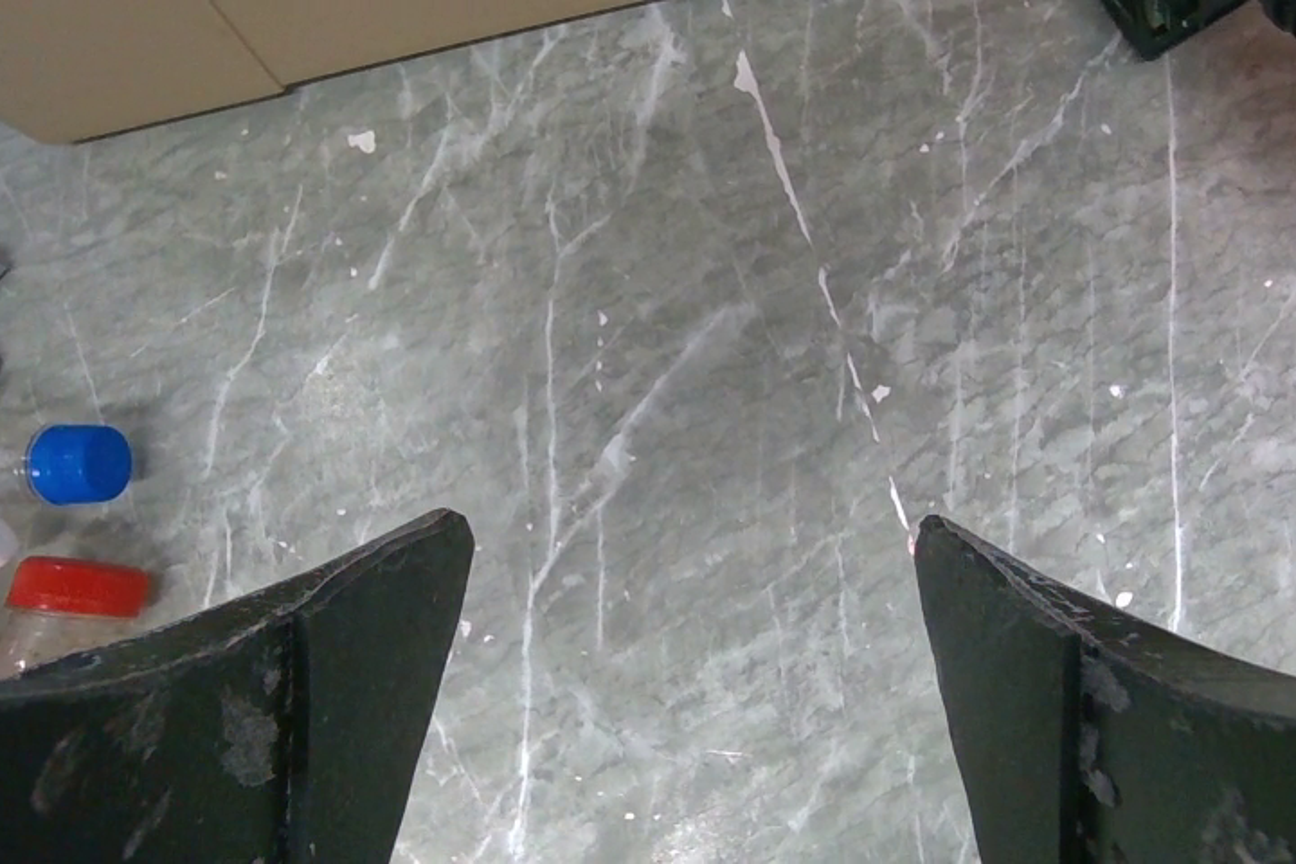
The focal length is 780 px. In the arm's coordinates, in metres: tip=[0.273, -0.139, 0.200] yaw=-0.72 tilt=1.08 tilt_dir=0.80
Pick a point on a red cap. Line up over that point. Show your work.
Red cap: pixel (69, 585)
Where the gripper would land: (664, 561)
Offset right in the picture: about -0.218 m
Offset up in the picture: about -0.013 m
Picture right, in the arm's axes = (cos(yaw), sin(yaw)) = (cos(-0.72), sin(-0.72)) = (0.752, -0.659)
Picture up, in the arm's axes = (-sin(yaw), cos(yaw)) = (0.659, 0.752)
Move = offset right * picture right + offset up * picture up = -0.218 * (0.752, -0.659) + (-0.013) * (0.659, 0.752) = (-0.173, 0.134) m
New position = tip + move = (0.273, -0.139) + (-0.173, 0.134) = (0.100, -0.005) m
Distance to move = sqrt((-0.173)^2 + 0.134^2) = 0.219 m
Lined up before the move (within 0.02 m)? 0.219 >= 0.02, so no
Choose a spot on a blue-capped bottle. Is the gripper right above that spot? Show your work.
Blue-capped bottle: pixel (74, 467)
Where the gripper would land: (664, 561)
Offset right in the picture: about -0.220 m
Offset up in the picture: about 0.031 m
Picture right, in the arm's axes = (cos(yaw), sin(yaw)) = (cos(-0.72), sin(-0.72)) = (0.752, -0.659)
Picture up, in the arm's axes = (-sin(yaw), cos(yaw)) = (0.659, 0.752)
Move = offset right * picture right + offset up * picture up = -0.220 * (0.752, -0.659) + 0.031 * (0.659, 0.752) = (-0.145, 0.168) m
New position = tip + move = (0.273, -0.139) + (-0.145, 0.168) = (0.128, 0.029) m
Distance to move = sqrt((-0.145)^2 + 0.168^2) = 0.222 m
Lined up (within 0.02 m)? 0.222 >= 0.02, so no
